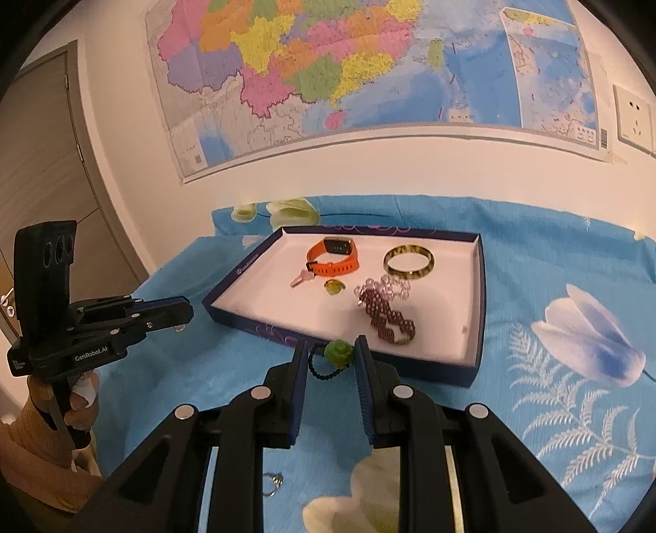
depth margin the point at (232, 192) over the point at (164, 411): 34.0 centimetres
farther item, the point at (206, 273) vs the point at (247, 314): The point at (206, 273)
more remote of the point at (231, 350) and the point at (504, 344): The point at (231, 350)
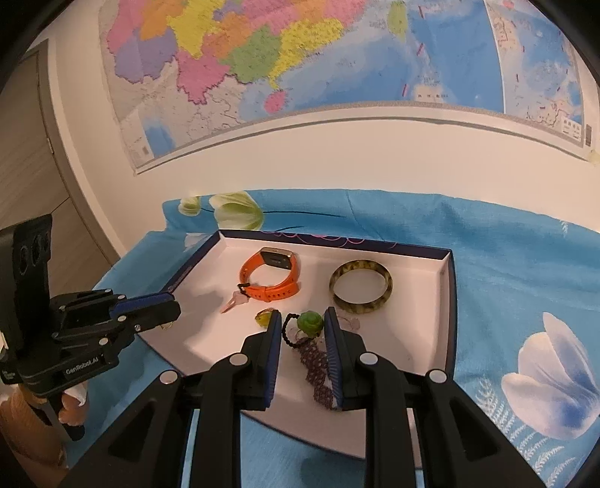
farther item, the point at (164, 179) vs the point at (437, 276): The point at (164, 179)
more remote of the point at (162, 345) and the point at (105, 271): The point at (105, 271)
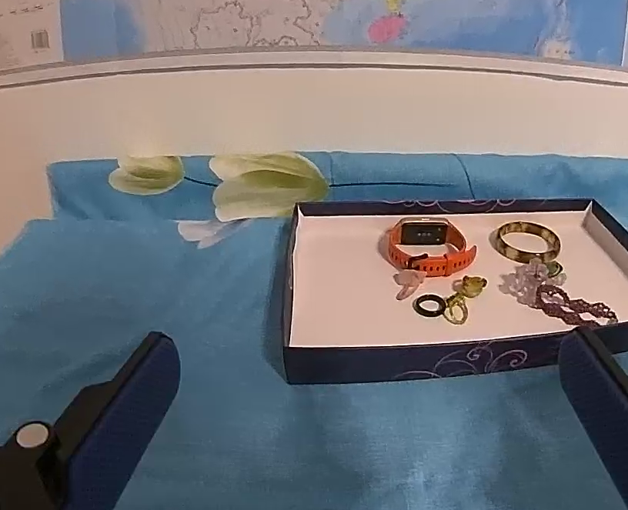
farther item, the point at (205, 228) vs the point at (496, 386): The point at (205, 228)
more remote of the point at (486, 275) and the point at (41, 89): The point at (41, 89)
